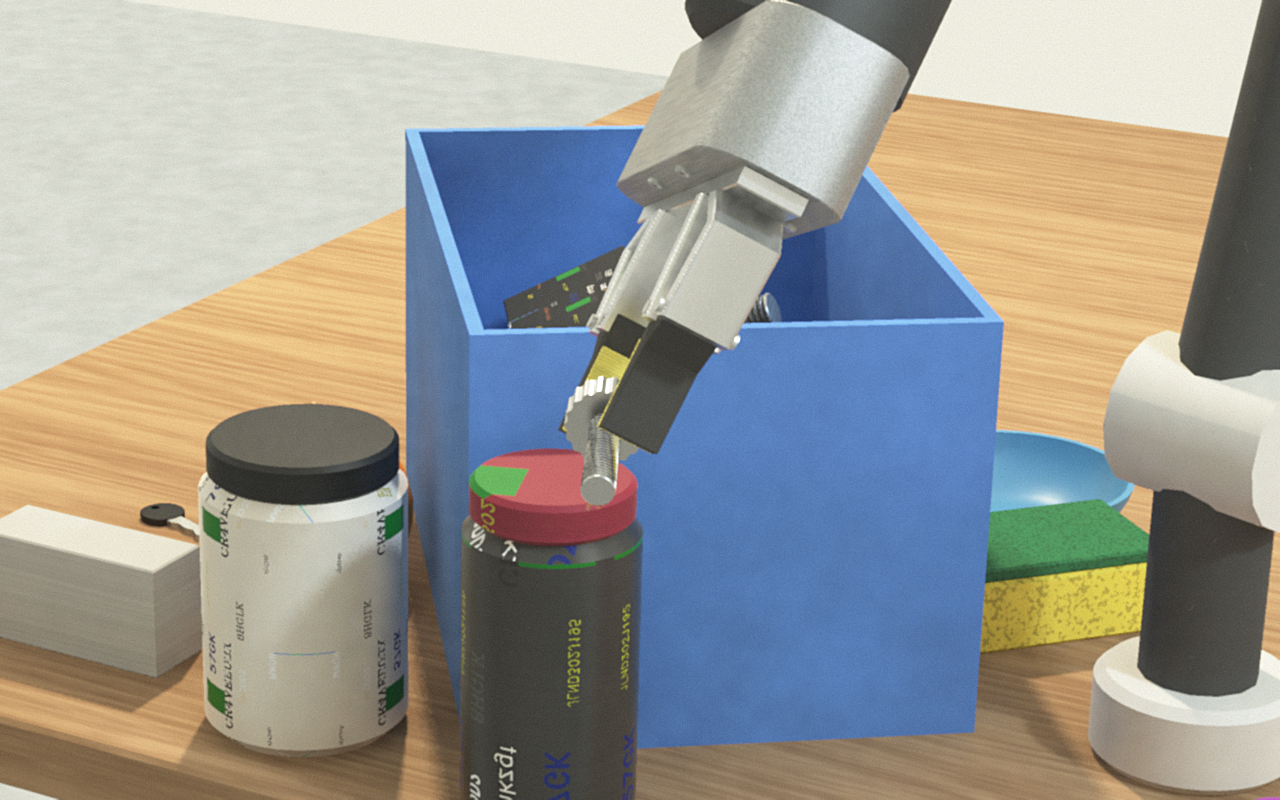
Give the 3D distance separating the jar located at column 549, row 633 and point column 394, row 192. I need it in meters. ~4.30 meters
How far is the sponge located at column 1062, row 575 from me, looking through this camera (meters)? ~1.19 meters
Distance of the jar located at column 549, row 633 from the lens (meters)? ~0.98 meters
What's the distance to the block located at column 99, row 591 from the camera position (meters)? ~1.14 meters
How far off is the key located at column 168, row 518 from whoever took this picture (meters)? ~1.29 meters
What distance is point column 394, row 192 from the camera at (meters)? ~5.23 meters
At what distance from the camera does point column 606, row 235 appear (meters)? ~1.33 meters
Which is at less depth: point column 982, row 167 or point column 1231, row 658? point column 1231, row 658
